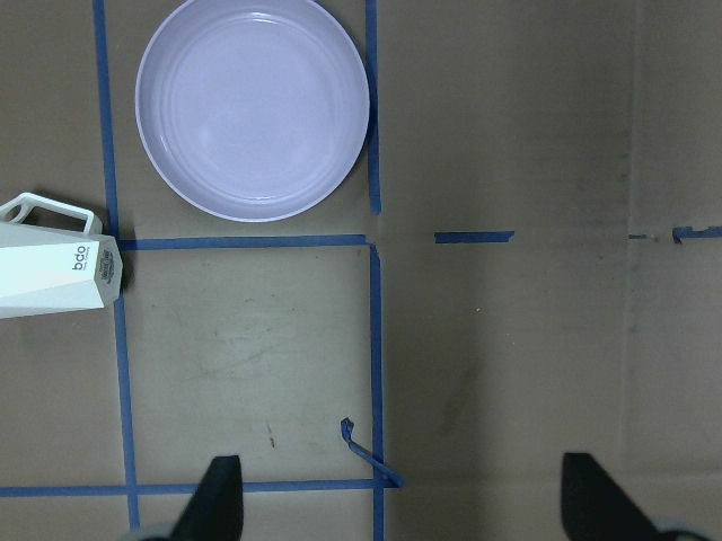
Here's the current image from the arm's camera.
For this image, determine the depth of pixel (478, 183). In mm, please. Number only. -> 482
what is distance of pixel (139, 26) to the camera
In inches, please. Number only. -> 18.1
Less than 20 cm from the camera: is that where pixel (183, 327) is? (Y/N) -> N
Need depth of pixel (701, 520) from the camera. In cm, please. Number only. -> 52.5
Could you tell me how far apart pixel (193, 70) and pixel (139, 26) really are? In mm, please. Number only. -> 63
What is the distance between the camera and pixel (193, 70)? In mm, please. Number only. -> 458
